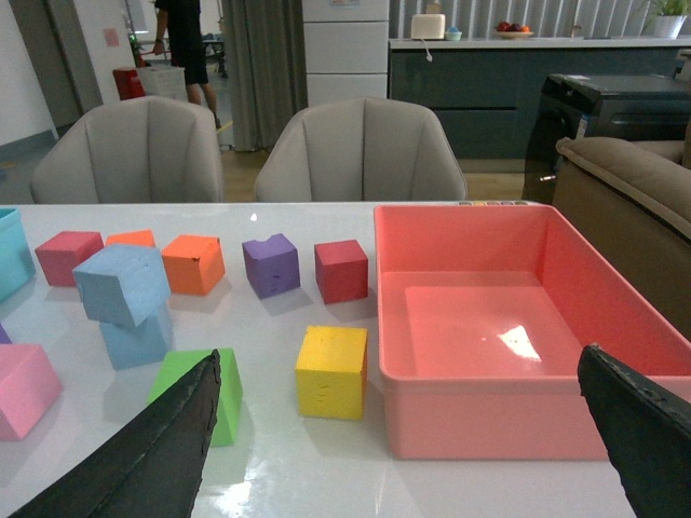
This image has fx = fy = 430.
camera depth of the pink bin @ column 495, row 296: 22.6 inches
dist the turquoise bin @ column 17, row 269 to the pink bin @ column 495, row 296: 26.4 inches
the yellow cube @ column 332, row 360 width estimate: 2.4 inches
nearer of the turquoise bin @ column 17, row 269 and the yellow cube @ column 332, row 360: The yellow cube
